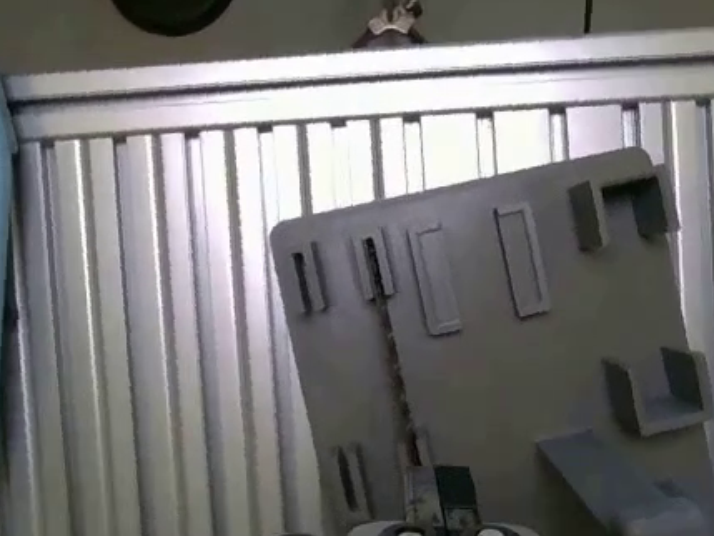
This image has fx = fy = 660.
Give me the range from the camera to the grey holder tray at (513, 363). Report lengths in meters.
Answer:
approx. 0.345 m
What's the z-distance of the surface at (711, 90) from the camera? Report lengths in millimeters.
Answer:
approx. 349 mm
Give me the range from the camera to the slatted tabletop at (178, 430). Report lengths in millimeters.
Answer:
approx. 360 mm
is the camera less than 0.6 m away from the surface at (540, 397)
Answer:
yes
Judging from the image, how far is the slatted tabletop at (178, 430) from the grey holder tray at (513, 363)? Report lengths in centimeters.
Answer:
approx. 18.5 cm
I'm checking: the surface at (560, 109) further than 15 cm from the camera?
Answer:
yes
